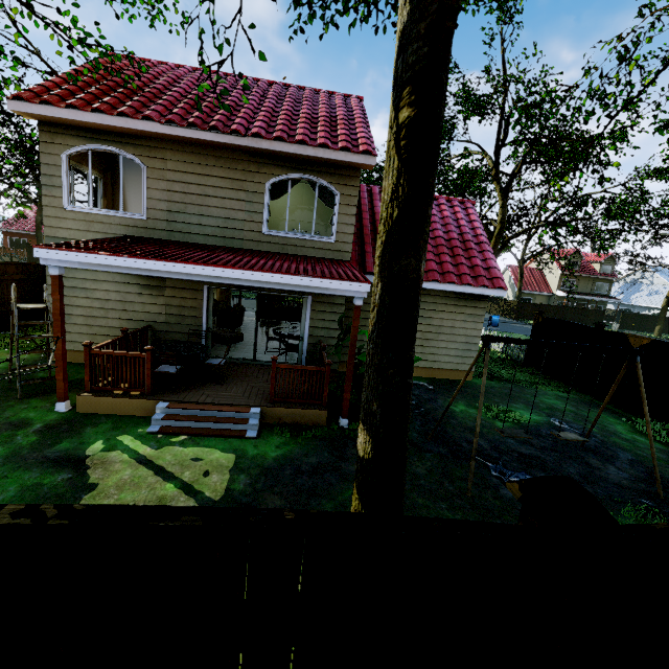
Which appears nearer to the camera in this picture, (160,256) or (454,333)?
(160,256)

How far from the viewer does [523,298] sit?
45750 millimetres

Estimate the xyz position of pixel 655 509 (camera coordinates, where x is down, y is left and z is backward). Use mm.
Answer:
(2840, -5214, -5426)

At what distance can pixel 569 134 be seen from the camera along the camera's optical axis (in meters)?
13.3

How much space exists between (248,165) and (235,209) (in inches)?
45.9

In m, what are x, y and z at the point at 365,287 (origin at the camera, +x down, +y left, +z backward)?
(-0.91, -0.60, -6.53)

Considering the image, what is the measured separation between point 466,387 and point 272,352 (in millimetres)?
6572

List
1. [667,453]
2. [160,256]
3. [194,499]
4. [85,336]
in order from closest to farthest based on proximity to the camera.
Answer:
1. [194,499]
2. [160,256]
3. [667,453]
4. [85,336]

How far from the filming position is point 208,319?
957 cm

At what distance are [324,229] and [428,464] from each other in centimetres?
891

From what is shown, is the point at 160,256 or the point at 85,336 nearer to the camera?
the point at 160,256

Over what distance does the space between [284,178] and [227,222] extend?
194 cm

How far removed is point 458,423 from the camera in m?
8.14

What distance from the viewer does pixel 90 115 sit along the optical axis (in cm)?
780

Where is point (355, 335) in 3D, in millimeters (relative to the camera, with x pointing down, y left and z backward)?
(11, -446, -6961)

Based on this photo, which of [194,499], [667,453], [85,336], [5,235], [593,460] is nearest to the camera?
[194,499]

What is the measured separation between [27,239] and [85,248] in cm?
4443

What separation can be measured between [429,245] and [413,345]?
9.69 meters

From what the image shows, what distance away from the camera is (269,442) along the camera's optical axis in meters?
6.35

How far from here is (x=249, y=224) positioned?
9078mm

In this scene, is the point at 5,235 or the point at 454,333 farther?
the point at 5,235

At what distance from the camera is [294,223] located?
39.5ft

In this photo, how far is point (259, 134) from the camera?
26.9 ft
